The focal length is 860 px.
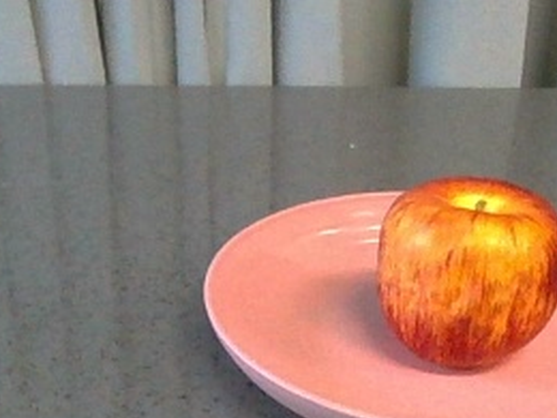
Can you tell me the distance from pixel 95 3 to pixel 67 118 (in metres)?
0.111

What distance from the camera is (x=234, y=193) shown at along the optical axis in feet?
1.684

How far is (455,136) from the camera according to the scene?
24.62 inches

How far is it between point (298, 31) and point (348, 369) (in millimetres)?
435

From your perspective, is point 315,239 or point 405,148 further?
point 405,148

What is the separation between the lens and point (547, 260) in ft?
0.985

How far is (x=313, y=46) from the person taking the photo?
2.350ft

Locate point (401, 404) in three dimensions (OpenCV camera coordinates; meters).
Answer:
(0.045, 0.071, 0.306)

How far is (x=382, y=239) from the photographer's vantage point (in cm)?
32.7

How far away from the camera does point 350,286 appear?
1.269 ft

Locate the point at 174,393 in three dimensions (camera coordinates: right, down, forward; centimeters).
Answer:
(-3.9, 7.0, 31.9)

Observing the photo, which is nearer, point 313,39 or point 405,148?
point 405,148

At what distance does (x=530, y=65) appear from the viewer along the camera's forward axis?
0.754 m

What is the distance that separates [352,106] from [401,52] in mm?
94

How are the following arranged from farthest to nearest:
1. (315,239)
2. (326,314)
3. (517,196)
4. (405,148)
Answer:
1. (405,148)
2. (315,239)
3. (326,314)
4. (517,196)

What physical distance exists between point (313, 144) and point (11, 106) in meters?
0.249

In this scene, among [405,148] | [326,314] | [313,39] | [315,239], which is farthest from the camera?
[313,39]

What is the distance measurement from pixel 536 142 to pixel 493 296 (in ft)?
1.132

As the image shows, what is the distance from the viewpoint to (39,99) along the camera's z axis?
700 millimetres

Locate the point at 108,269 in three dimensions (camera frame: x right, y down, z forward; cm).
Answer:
(-8.3, 3.0, 41.8)

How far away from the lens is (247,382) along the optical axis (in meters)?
0.325

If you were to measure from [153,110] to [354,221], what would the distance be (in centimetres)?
29.8
